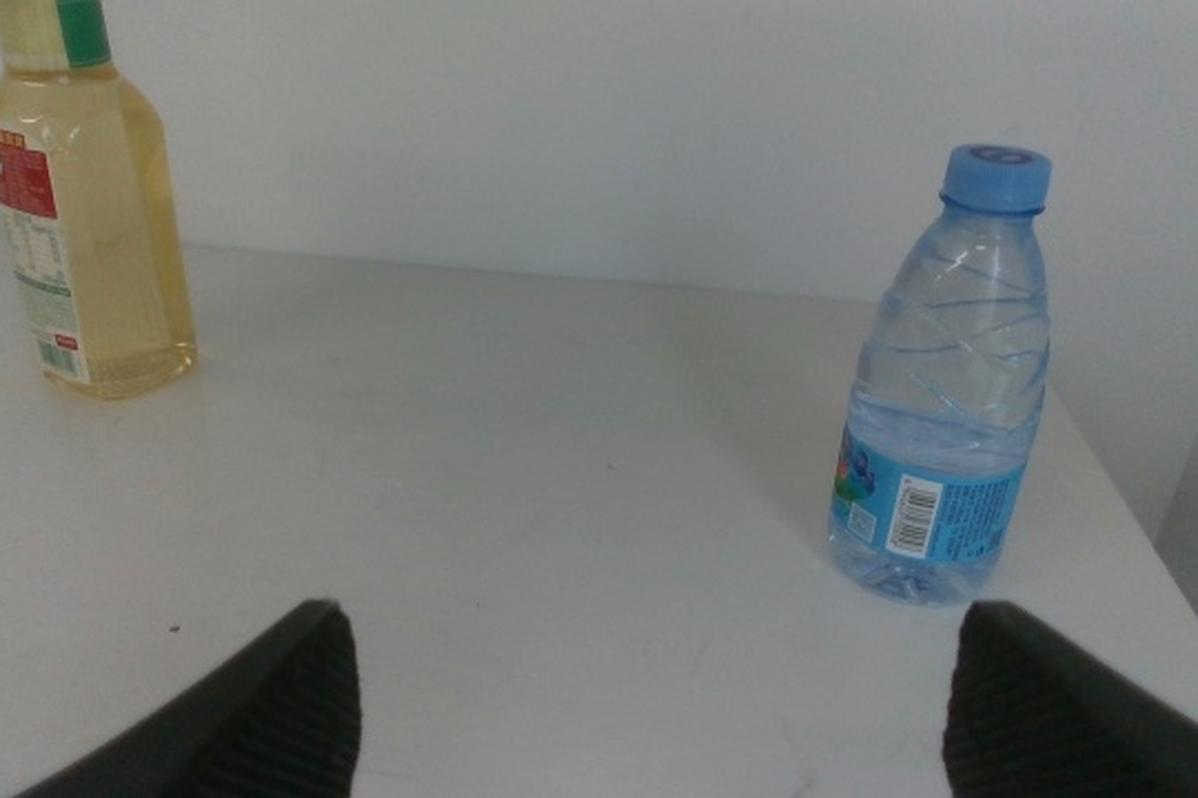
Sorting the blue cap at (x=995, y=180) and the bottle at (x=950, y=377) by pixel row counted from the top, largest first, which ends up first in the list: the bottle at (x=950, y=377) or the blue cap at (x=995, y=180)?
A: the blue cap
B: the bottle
B
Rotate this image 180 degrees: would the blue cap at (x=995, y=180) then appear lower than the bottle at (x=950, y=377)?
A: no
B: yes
B
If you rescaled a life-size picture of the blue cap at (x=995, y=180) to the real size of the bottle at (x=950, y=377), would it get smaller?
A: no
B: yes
A
